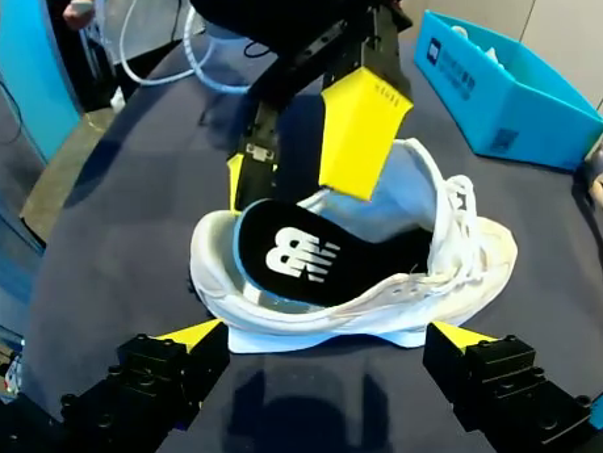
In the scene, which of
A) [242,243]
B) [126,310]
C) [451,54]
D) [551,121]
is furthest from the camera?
[451,54]

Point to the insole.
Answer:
(309, 258)

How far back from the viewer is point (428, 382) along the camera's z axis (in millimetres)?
197

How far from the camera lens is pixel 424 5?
1263 millimetres

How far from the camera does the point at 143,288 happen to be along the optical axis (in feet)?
0.82

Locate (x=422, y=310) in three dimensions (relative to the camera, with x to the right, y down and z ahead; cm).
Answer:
(8.6, 6.1, 18.0)

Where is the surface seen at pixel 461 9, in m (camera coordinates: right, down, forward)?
(1.060, -1.513, 1.224)

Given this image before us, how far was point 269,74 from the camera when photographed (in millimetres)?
157

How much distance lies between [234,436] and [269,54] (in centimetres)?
67.3

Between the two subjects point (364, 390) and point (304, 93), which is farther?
point (304, 93)

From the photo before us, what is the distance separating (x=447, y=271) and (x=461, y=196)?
69 millimetres

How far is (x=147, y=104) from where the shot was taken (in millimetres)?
444

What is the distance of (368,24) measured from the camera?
0.316 ft

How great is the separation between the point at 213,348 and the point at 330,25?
6.25 inches

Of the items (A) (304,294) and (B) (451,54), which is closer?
(A) (304,294)

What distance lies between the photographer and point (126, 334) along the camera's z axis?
0.724ft

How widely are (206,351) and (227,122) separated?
374 mm

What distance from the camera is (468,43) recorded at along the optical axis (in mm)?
322
